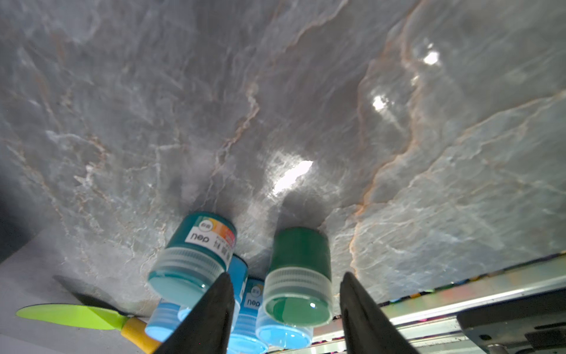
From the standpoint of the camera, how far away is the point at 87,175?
106mm

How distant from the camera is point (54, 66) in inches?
2.95

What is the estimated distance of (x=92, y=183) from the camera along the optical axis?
0.361ft

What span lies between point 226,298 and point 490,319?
169 millimetres

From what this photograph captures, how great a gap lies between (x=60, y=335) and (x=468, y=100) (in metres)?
0.579

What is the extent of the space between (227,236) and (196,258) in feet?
0.063

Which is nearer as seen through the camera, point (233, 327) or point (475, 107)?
point (475, 107)

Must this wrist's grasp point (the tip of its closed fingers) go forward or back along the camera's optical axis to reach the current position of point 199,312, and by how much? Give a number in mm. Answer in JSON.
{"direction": "back", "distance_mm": 24}

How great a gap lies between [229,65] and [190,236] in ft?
0.252

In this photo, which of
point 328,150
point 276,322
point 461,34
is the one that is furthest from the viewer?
point 276,322

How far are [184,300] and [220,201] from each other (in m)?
0.048

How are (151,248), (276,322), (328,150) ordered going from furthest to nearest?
(151,248), (276,322), (328,150)

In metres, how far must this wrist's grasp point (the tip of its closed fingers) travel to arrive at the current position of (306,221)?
0.031

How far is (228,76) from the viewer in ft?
0.229

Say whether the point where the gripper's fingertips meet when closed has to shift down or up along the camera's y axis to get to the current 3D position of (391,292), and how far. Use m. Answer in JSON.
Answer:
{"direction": "down", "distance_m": 0.025}

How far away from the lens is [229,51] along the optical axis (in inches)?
2.57

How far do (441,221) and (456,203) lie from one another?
11mm

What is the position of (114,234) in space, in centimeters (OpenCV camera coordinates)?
(-11.7, 4.0, 13.7)

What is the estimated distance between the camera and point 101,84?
0.252 ft

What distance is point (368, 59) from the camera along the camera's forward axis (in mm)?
62

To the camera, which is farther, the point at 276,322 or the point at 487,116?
the point at 276,322

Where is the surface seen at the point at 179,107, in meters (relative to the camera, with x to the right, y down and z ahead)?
(-0.041, -0.024, 0.078)

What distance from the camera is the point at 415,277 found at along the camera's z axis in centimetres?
12.3

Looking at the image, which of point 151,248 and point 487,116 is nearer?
point 487,116

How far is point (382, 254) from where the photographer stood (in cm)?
11.4

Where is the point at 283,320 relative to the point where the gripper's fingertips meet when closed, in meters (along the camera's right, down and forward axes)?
(-0.001, 0.015, 0.000)

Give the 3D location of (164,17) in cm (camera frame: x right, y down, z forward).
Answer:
(-3.7, -4.5, 6.2)
